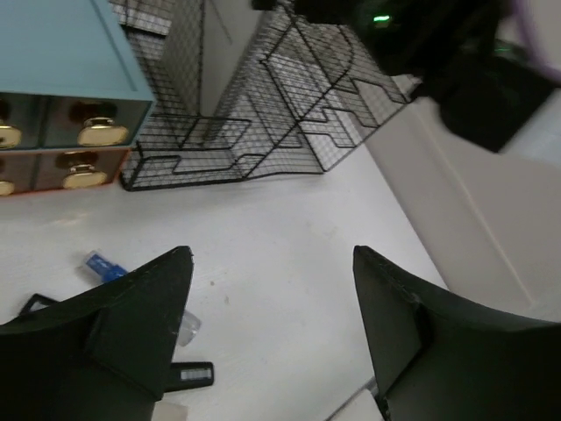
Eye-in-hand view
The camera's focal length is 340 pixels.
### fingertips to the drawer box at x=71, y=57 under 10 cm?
no

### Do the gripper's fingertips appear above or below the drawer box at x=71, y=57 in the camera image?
below

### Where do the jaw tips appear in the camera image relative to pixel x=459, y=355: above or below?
above

